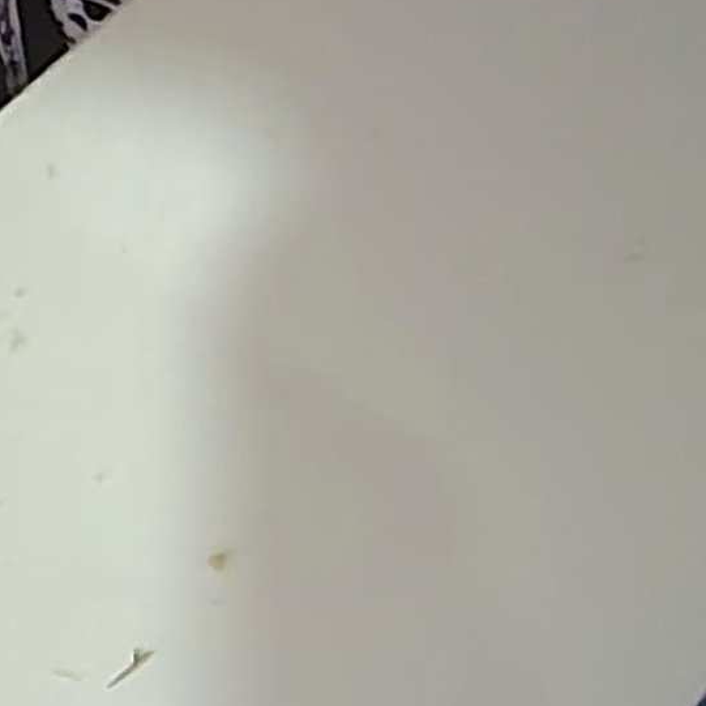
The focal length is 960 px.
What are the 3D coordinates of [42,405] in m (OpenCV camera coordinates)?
(-0.051, 0.009, 0.160)

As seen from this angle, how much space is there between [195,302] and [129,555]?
0.145ft

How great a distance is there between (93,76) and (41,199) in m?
0.026

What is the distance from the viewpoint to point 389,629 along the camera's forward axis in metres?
0.146

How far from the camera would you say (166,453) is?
0.155 m

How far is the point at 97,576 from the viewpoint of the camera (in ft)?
0.483

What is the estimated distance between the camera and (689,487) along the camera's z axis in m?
0.154

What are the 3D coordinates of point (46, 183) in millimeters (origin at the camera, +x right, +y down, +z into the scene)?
(-53, -28, 178)

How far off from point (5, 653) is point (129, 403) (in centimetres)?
4.3

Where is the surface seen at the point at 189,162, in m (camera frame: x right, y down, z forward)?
(-0.028, -0.032, 0.179)

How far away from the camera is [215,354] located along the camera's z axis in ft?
0.531

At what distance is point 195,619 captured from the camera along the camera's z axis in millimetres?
146

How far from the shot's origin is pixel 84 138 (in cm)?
18.1

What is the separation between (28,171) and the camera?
0.586 ft

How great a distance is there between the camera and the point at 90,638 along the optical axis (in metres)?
0.144
